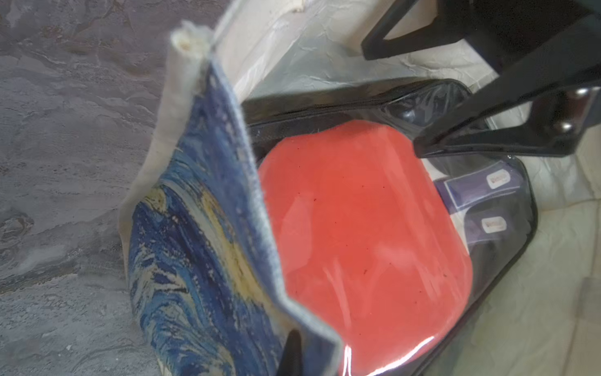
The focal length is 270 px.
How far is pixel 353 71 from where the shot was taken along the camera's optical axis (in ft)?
0.621

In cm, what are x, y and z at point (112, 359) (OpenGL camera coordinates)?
(-17.6, -15.1, -26.3)

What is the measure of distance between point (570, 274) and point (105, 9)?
59.8 centimetres

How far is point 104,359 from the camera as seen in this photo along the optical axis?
10.30 inches

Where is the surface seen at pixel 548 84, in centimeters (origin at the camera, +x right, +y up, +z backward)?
(9.7, 3.8, -10.5)

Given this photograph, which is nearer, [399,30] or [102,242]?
[399,30]

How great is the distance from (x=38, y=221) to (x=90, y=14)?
0.267 m

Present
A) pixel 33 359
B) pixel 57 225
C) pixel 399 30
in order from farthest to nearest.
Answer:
pixel 57 225 > pixel 33 359 > pixel 399 30

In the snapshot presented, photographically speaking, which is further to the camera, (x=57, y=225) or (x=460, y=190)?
(x=57, y=225)

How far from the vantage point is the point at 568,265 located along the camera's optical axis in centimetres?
22.8

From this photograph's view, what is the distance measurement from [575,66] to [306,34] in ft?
0.383

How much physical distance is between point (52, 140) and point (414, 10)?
374 mm

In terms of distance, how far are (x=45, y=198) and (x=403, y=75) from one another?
0.358 m

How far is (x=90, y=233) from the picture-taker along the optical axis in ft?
0.952

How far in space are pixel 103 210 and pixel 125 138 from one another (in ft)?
0.278

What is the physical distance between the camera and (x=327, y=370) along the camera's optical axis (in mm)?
71

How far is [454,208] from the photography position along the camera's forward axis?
0.625 feet

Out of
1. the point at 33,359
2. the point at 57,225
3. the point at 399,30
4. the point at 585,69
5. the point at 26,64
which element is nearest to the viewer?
the point at 585,69

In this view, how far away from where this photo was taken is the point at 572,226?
23.6 centimetres

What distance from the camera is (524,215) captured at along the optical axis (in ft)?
0.758

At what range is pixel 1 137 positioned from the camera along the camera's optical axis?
0.290 metres

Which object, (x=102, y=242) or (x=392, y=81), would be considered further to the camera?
(x=102, y=242)

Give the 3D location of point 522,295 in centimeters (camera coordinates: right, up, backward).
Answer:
(18.9, -8.5, -22.9)
